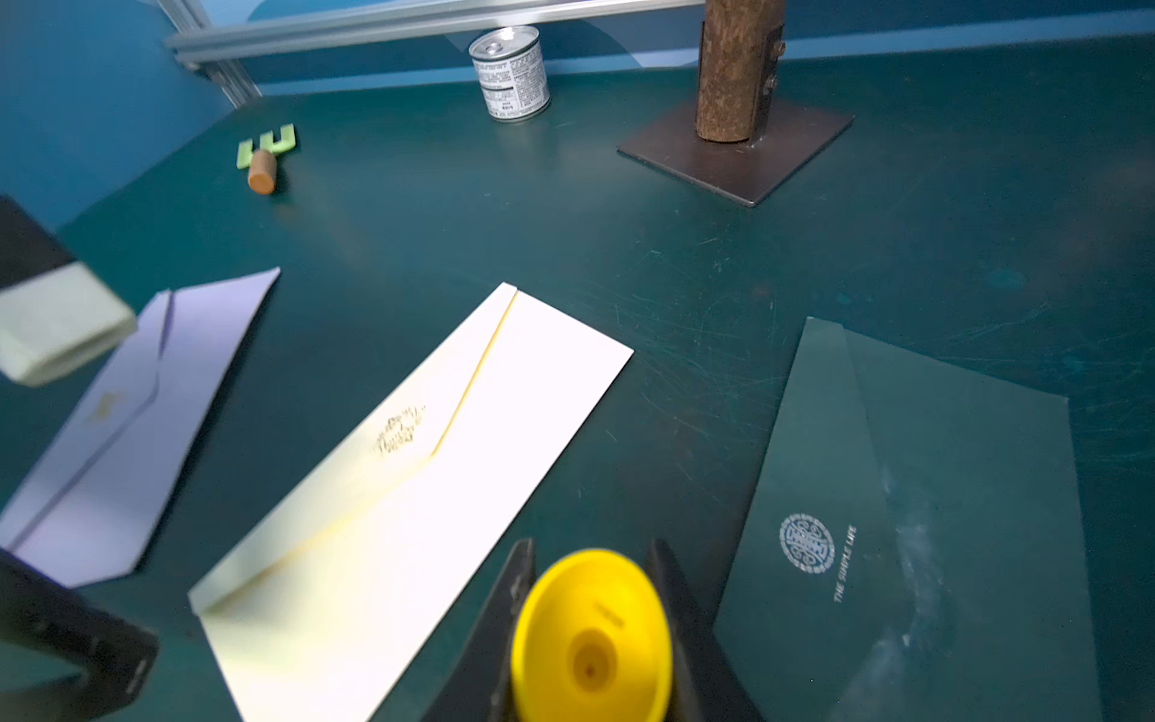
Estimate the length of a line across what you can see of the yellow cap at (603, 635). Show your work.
True size ~ 2.6 cm
Edges: (514, 635), (669, 635)
Apparent size = 669 - 514 = 155 px
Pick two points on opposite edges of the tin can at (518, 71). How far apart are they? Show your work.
True size ~ 7.3 cm
Edges: (480, 84), (543, 63)
Apparent size = sqrt((543 - 480)**2 + (84 - 63)**2) = 66 px
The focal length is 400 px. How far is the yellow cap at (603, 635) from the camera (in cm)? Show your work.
Distance from the camera = focal length * true size / apparent size = 400 * 2.6 / 155 = 6.7 cm
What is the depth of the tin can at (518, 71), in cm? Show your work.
Distance from the camera = focal length * true size / apparent size = 400 * 7.3 / 66 = 44.2 cm
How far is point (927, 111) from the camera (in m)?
0.35
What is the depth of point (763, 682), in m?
0.15
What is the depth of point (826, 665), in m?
0.15
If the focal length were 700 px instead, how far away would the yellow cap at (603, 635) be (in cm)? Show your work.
Distance from the camera = focal length * true size / apparent size = 700 * 2.6 / 155 = 11.7 cm
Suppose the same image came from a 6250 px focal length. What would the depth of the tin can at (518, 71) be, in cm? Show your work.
Distance from the camera = focal length * true size / apparent size = 6250 * 7.3 / 66 = 691.3 cm
